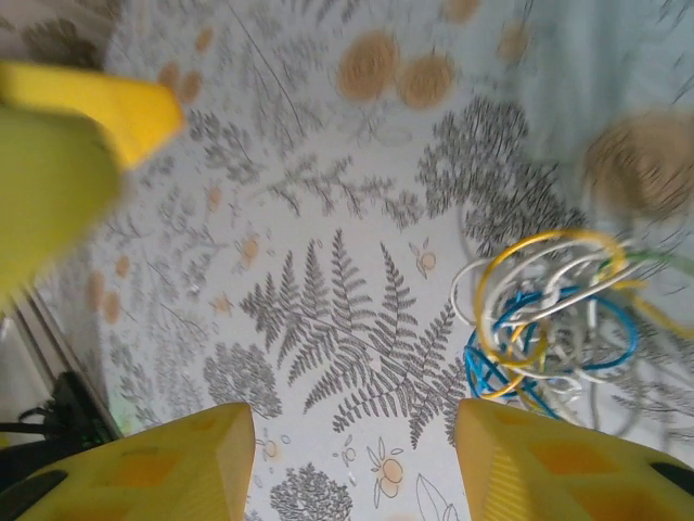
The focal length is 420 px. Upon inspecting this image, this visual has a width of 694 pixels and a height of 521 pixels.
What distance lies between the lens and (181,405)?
29.9 centimetres

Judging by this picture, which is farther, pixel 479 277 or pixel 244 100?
pixel 244 100

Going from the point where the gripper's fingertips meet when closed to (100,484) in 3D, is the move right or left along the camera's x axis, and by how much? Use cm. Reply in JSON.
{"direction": "left", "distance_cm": 3.7}

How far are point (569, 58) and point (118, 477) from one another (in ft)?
0.66

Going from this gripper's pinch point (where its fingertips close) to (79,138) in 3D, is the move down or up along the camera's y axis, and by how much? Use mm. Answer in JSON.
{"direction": "up", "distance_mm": 54}

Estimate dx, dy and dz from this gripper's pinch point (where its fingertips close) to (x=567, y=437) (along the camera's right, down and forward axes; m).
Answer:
(0.036, -0.005, -0.021)

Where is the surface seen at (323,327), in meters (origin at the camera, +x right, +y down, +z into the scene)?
(-0.014, 0.036, 0.231)

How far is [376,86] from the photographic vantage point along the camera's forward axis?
0.23 m

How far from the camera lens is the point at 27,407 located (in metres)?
0.47

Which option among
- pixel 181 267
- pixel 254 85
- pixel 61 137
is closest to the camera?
pixel 61 137

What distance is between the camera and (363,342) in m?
0.21

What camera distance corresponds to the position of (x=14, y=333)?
51.3cm

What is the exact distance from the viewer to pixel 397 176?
21.4cm

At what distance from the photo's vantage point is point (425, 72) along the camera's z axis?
8.33 inches

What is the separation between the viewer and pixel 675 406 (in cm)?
14.0

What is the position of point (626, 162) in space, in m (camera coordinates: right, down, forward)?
(0.103, -0.036, 0.156)

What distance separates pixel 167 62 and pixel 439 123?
28.0cm

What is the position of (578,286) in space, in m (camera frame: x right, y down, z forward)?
(0.087, 0.010, 0.161)

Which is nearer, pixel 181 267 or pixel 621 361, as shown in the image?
pixel 621 361

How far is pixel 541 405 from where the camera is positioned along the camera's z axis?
0.535 ft

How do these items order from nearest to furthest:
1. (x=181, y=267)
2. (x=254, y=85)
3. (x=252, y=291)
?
(x=252, y=291), (x=254, y=85), (x=181, y=267)

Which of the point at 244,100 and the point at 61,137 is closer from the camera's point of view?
the point at 61,137

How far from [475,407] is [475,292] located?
4.15 inches

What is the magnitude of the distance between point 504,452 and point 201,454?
0.161ft

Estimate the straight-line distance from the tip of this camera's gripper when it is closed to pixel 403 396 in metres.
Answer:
0.11

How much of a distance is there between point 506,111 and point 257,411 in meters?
0.21
